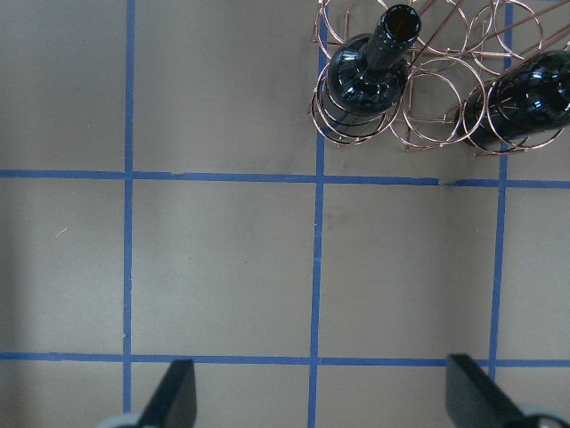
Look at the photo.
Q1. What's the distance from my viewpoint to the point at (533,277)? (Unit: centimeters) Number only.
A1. 54.6

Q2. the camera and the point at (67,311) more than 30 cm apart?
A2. Yes

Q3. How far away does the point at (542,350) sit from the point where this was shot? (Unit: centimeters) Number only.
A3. 55.2

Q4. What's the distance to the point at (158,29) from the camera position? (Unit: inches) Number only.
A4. 20.3

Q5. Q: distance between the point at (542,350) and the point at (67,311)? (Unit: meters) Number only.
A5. 0.635

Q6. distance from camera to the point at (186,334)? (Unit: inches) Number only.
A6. 21.3

